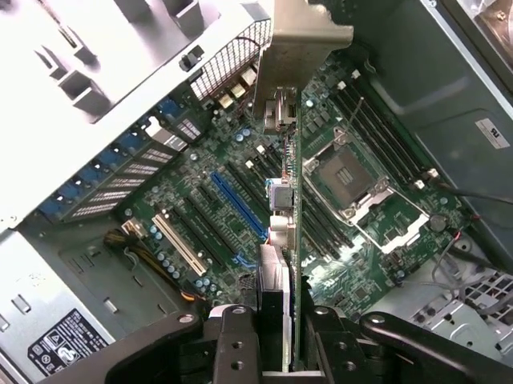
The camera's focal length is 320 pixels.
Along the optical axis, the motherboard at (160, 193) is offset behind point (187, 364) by 26.9 centimetres.
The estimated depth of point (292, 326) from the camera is 12.0 centimetres.
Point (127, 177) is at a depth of 29.5 centimetres.
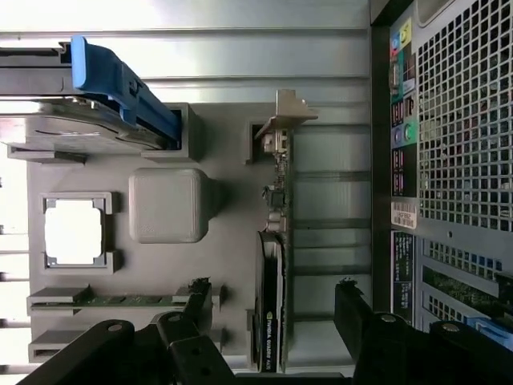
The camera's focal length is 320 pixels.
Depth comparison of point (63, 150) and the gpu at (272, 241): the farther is point (63, 150).
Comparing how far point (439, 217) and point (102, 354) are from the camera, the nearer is point (102, 354).
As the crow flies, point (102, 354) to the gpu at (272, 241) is 11.9 centimetres.
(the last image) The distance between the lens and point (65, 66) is 10.7 centimetres.
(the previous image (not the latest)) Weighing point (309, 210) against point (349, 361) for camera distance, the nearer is point (349, 361).
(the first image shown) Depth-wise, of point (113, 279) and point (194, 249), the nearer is point (113, 279).
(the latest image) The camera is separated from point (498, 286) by 14.2 centimetres.
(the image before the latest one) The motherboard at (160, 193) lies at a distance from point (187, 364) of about 28.9 centimetres.
